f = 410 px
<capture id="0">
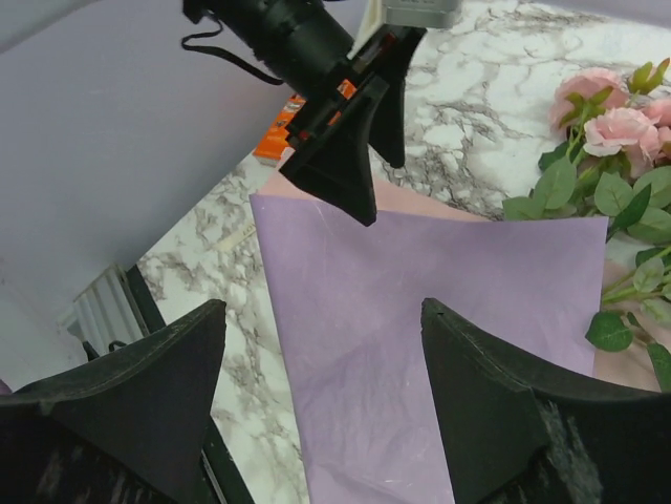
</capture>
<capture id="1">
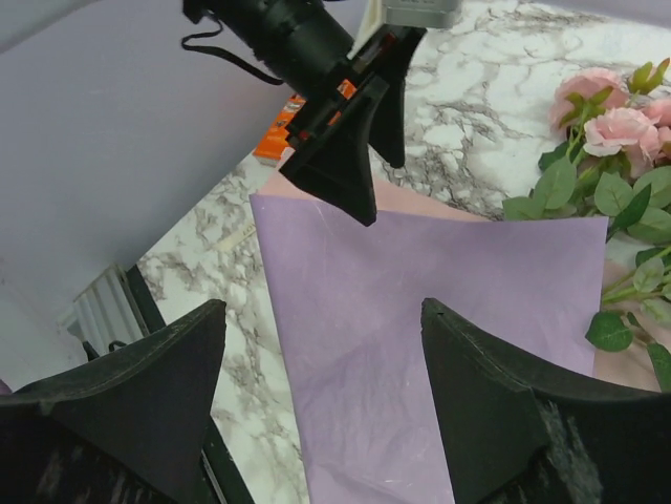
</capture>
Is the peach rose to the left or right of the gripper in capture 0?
Right
